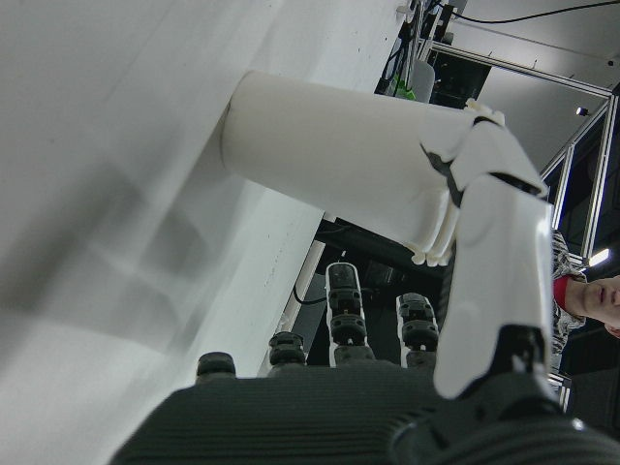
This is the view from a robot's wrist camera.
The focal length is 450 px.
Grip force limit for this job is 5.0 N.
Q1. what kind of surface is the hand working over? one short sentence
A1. It's working over a smooth, plain white surface.

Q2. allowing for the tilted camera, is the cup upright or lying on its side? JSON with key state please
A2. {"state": "upright"}

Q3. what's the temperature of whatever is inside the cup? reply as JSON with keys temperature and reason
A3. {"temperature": null, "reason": "can't tell from a photo"}

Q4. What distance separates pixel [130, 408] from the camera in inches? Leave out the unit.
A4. 8.6

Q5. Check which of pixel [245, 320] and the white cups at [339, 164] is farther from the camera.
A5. pixel [245, 320]

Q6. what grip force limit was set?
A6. 5.0 N

